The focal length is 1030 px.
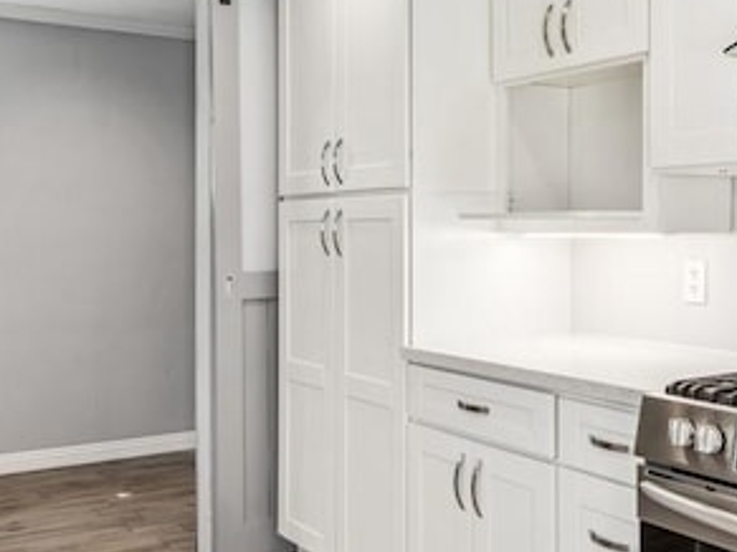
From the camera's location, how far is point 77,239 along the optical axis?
562cm

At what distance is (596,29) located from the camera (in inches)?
105

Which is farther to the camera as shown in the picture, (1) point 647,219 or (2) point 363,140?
(2) point 363,140

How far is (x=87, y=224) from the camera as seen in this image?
565 cm

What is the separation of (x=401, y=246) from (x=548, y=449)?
0.83 meters

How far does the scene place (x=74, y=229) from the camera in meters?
5.61

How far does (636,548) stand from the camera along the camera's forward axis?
2.21 metres

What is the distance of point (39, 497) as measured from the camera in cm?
499

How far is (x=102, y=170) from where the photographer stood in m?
5.68

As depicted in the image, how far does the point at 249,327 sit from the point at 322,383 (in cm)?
49

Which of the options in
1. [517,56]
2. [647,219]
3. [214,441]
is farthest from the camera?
[214,441]

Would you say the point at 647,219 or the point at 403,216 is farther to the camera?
the point at 403,216

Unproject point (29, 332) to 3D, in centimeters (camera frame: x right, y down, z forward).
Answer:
(-172, 29, 549)

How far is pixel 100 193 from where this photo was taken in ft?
18.6

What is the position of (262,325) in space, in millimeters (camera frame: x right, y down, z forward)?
(-387, 182, 3895)

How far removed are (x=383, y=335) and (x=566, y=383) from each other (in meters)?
0.87

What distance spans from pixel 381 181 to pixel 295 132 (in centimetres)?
66

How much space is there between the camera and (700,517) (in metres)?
1.94

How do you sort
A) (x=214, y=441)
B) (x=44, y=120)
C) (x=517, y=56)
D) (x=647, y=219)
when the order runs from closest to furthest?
(x=647, y=219), (x=517, y=56), (x=214, y=441), (x=44, y=120)

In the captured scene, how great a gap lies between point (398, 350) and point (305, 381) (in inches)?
26.2

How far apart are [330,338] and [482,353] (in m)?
0.76

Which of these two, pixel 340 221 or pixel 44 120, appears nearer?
pixel 340 221

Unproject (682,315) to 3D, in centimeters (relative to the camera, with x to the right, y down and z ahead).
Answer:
(89, 11, 287)
